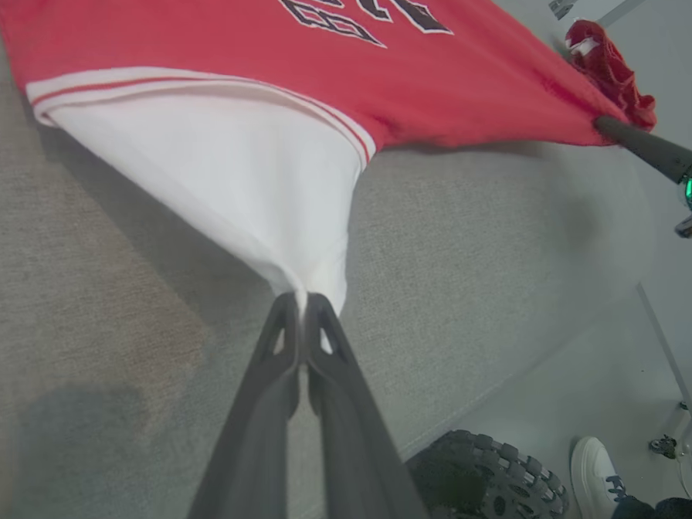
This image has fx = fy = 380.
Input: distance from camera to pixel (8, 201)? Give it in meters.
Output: 0.124
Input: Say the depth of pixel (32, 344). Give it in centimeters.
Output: 11.8
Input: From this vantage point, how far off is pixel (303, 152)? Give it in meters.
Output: 0.147
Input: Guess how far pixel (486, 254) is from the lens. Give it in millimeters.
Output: 285
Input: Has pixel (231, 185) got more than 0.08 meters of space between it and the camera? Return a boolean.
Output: true
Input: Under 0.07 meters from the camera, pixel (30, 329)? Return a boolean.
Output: false
